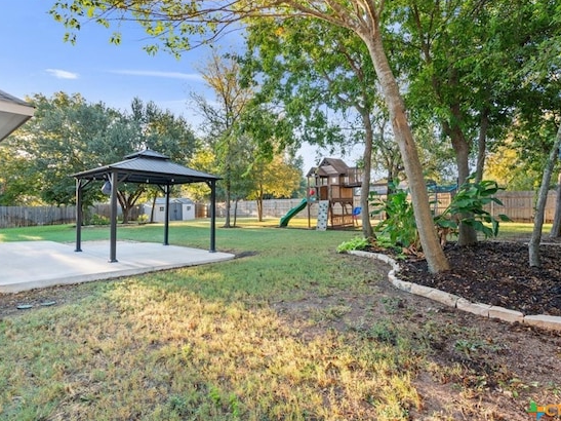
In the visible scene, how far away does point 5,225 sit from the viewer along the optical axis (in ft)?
57.3

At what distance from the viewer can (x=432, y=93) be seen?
18.3 ft

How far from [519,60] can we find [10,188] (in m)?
24.1

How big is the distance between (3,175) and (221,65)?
14.1 meters

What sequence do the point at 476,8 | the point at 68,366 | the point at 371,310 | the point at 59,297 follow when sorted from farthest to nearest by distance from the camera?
1. the point at 476,8
2. the point at 59,297
3. the point at 371,310
4. the point at 68,366

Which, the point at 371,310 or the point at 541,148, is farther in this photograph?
the point at 541,148

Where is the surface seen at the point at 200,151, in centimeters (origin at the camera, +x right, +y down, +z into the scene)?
(-468, -345, 1902)

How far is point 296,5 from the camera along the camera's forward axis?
4.10 m

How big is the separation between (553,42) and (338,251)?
5001mm

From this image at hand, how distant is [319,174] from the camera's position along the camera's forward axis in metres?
16.1

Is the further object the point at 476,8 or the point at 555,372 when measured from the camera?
the point at 476,8

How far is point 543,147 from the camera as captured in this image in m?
9.52

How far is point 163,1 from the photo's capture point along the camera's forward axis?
3971 mm

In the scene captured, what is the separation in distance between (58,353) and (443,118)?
6.02 metres

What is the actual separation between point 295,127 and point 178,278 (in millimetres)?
4834

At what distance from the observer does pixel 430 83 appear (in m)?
5.40

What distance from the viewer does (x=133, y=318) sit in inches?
124

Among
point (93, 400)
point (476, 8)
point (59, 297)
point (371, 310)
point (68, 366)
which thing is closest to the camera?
point (93, 400)

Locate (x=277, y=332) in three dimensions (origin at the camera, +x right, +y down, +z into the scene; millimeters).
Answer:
(-25, 1043, 2762)

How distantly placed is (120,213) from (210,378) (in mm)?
24318

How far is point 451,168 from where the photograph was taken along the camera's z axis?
55.7ft

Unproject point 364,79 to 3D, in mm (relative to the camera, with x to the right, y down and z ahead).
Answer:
(1957, -3036, 7491)

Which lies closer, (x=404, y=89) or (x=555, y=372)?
(x=555, y=372)
